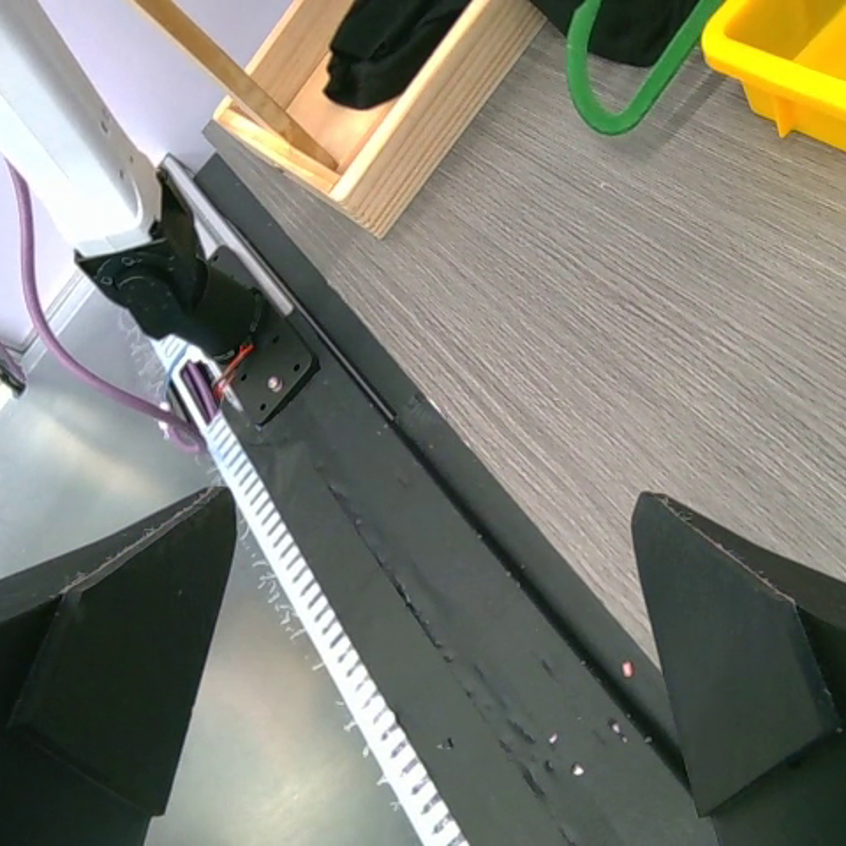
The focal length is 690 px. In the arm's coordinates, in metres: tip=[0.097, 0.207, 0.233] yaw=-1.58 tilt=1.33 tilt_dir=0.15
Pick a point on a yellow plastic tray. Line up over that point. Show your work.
Yellow plastic tray: at (806, 48)
Where the gripper would land: (690, 622)
Offset right in the image: about 0.106 m
Offset up in the image: about 0.304 m
Image right, in the arm's axes = (cos(yaw), sin(yaw)) = (cos(-1.58), sin(-1.58)) = (-0.009, -1.000)
Image up, in the arm's axes = (-sin(yaw), cos(yaw)) = (1.000, -0.009)
Move = offset right * image right + offset up * image up = 0.106 * (-0.009, -1.000) + 0.304 * (1.000, -0.009) = (0.303, -0.109) m
Goal = tip + move = (0.097, 0.207) + (0.303, -0.109) = (0.400, 0.098) m
Distance to move = sqrt(0.303^2 + (-0.109)^2) = 0.322 m
Lined up before the move (within 0.02 m)? 0.322 >= 0.02, so no
